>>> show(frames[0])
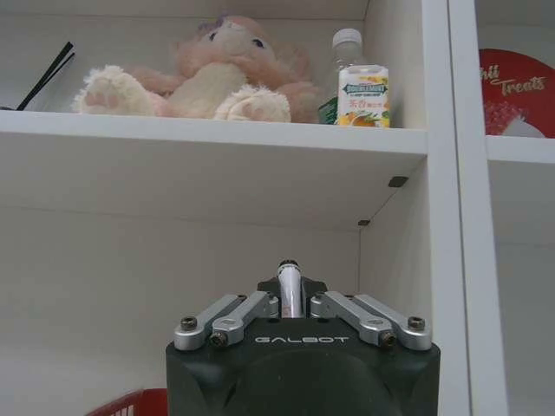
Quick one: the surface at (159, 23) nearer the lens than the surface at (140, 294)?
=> Nope.
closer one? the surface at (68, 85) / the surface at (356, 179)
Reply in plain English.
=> The surface at (356, 179) is closest.
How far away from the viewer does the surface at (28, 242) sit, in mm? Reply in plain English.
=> Its depth is about 463 mm.
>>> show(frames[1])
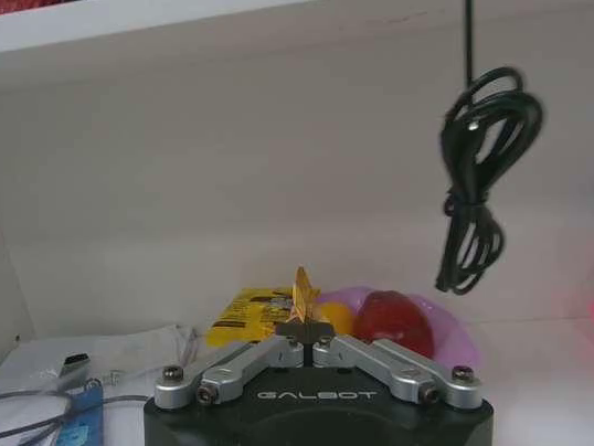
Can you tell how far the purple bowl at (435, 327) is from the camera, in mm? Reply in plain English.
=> Maybe 430 mm.
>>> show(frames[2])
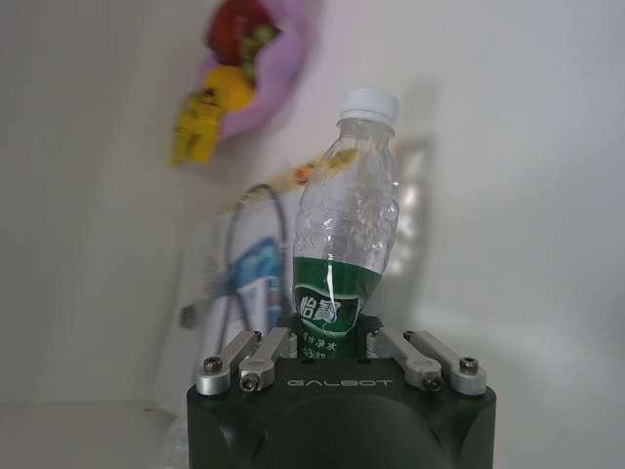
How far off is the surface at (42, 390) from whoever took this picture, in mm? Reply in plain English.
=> 421 mm.
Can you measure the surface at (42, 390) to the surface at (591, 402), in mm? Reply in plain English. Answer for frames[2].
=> Roughly 501 mm.
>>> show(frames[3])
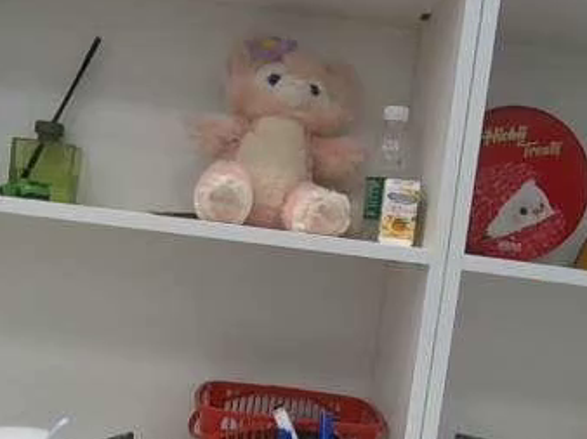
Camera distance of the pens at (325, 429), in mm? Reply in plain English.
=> Maybe 794 mm.
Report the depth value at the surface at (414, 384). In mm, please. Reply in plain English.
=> Maybe 781 mm.
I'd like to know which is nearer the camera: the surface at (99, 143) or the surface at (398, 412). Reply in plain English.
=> Looks like the surface at (398, 412).
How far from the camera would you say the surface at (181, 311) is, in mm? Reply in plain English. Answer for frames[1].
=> Around 541 mm.
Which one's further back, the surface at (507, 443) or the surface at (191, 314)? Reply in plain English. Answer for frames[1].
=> The surface at (191, 314), it's more distant.
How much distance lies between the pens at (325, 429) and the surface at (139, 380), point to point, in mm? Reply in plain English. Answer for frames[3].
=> Around 330 mm.
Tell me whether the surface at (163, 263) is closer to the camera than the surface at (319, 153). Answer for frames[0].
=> Nope.
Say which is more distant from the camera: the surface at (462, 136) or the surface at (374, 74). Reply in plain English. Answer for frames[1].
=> The surface at (374, 74) is farther.
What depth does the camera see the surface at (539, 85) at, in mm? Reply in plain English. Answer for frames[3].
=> Depth: 1041 mm.
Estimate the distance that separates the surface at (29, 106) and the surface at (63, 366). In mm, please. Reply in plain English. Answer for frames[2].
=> Estimated: 298 mm.
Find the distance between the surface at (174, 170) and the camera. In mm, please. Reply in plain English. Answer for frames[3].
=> I'd estimate 1003 mm.
